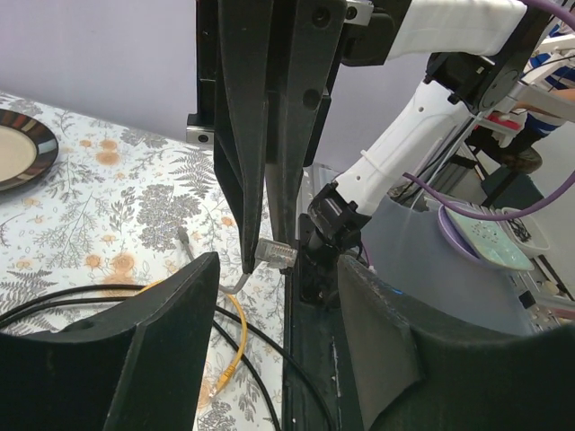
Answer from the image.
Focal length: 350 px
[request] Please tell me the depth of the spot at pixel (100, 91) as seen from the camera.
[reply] Roughly 71.1 cm.
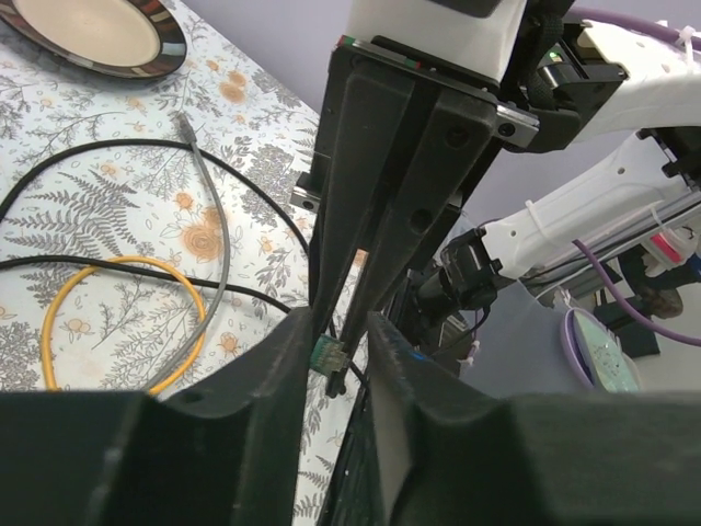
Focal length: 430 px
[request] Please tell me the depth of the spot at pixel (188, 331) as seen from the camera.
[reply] Roughly 40.8 cm.
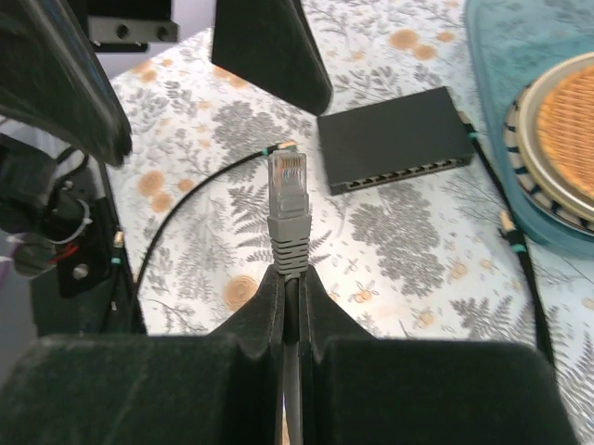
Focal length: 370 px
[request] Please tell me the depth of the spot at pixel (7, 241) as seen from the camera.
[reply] Roughly 50.8 cm.
